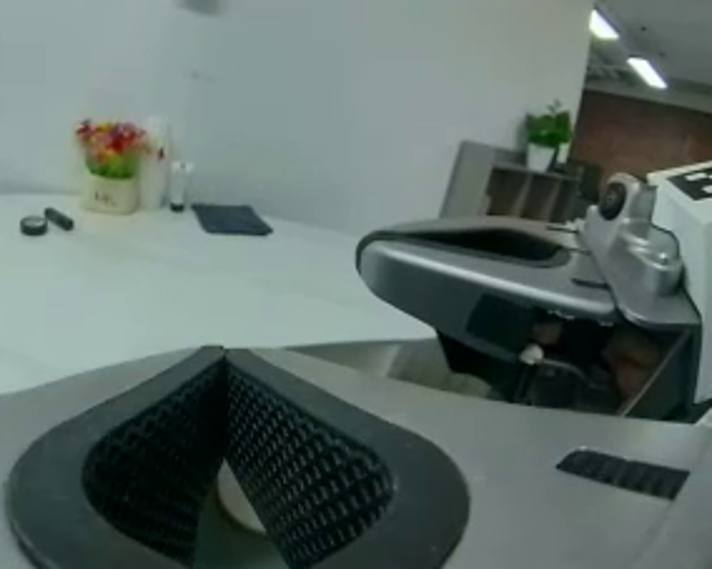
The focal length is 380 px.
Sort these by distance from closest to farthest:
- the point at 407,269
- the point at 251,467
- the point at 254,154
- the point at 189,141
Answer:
the point at 251,467 < the point at 407,269 < the point at 189,141 < the point at 254,154

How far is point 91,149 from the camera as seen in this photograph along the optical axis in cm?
57.7

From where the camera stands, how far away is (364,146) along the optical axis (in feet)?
3.471

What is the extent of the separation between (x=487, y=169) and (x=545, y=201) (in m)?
0.510

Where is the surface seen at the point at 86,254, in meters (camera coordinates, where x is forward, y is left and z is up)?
(0.507, 0.420, 0.025)

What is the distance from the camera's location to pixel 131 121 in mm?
651

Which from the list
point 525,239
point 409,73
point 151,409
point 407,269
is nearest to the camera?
point 151,409

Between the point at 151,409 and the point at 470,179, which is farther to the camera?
the point at 470,179

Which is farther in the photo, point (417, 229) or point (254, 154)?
point (254, 154)

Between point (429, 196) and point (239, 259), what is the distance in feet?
2.736

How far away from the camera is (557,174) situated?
62.30 inches

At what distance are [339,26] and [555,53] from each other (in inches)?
45.35

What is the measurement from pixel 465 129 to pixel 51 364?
134.0cm

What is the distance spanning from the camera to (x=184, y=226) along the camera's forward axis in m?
0.716

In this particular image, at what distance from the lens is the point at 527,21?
1.269m

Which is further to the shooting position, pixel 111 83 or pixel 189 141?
pixel 189 141

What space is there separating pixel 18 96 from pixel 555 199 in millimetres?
1933

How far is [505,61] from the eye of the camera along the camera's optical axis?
4.182 feet

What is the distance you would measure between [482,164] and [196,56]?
981mm

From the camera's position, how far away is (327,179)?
103.1 cm

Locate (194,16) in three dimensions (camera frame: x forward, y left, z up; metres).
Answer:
(0.613, 0.313, 0.564)

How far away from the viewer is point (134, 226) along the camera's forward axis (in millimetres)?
643

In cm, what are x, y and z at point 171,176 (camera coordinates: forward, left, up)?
(72.4, 38.8, 22.1)
